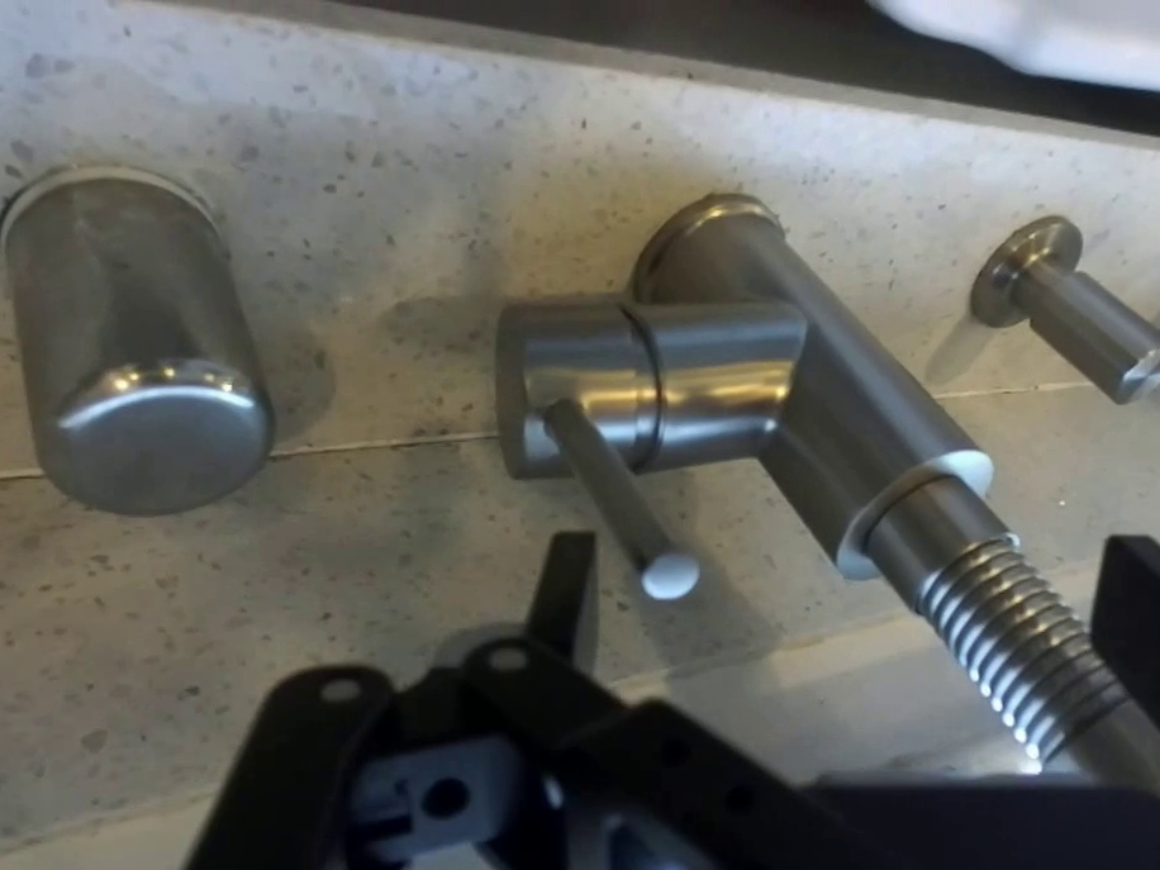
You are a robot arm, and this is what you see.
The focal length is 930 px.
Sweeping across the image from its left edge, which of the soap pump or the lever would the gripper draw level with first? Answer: the lever
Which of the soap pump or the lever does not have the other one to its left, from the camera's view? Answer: the lever
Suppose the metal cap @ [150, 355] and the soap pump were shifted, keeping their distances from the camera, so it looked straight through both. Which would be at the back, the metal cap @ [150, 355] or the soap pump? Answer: the soap pump
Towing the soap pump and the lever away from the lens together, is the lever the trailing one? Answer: yes
